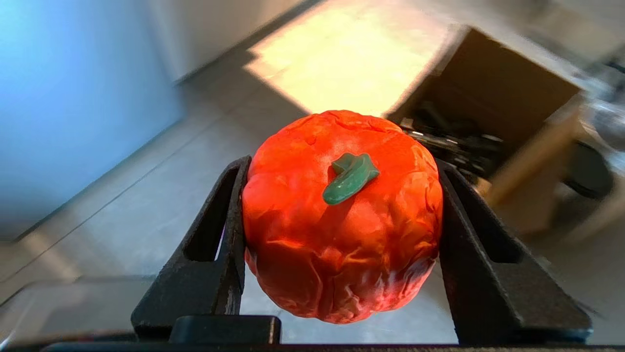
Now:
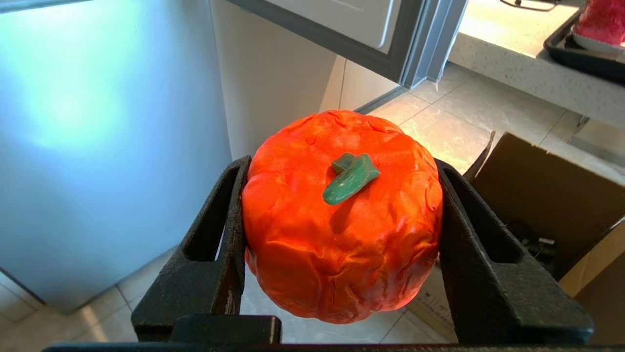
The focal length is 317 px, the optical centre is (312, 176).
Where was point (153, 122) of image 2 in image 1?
[51, 16]
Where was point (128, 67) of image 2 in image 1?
out of view
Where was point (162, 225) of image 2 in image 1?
[98, 142]
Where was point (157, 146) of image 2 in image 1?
[67, 49]
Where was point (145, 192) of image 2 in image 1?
[66, 107]
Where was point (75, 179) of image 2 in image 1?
out of view
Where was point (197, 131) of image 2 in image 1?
[115, 27]
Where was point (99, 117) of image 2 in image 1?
out of view
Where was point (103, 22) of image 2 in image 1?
out of view
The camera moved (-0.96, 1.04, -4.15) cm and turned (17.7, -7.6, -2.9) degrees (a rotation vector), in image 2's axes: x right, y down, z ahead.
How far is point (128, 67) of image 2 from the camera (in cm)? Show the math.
In image 1: out of view, so can't triangulate
Estimated depth ≈ 65.9 cm
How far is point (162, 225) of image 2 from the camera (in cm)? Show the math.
In image 1: (98, 142)
Lens distortion: small
With the camera's turn undone = (98, 142) rotated by (-17.7, 7.6, 2.9) degrees = (152, 231)
Parallax in x = 152 − 162 = -10 px
Pixels from centre = 152 − 312 = -160 px
Depth = (focal length × move right − pixels from centre × move ahead) ÷ parallax = (317 × (-0.96) − (-160) × (-4.15)) ÷ (-10) = (-304.32 − 664) ÷ (-10) = -968.32 ÷ (-10) = 96.8 cm
